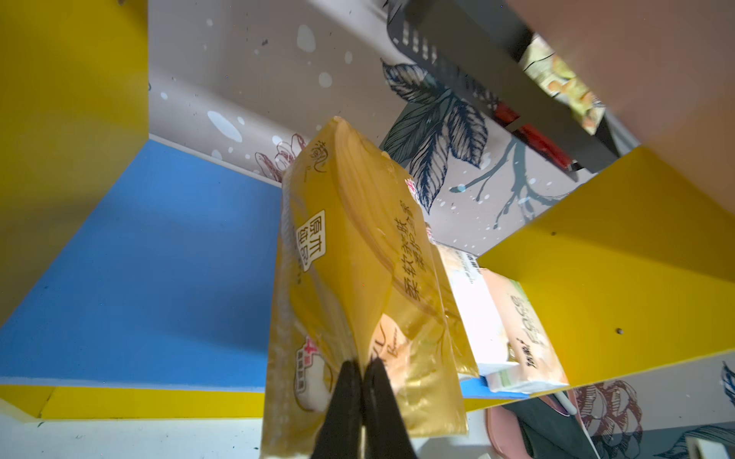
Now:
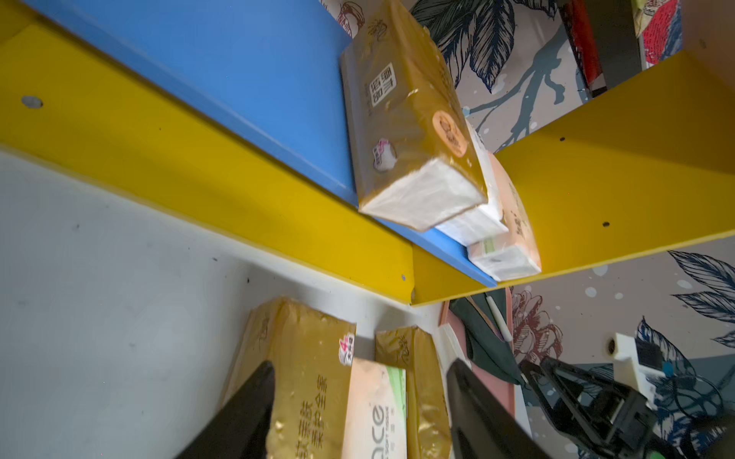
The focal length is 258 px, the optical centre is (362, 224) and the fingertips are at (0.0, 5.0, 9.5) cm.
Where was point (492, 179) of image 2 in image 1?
[491, 311]
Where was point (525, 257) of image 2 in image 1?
[543, 382]
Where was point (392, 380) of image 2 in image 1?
out of view
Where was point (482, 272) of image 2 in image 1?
[508, 393]
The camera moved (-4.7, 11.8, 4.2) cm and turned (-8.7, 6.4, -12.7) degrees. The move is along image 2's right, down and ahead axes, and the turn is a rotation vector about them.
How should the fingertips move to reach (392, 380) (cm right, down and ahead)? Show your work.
In image 1: out of view, so can't triangulate
Depth ≈ 27.1 cm
Right of the camera ≈ 3.1 cm
Down from the camera ≈ 15.3 cm
Offset = (right, down, depth) - fingertips = (3.1, 15.3, 27.1) - (0.0, 5.0, 9.5) = (3.1, 10.3, 17.6) cm
Would the fingertips close on that exact spot? no
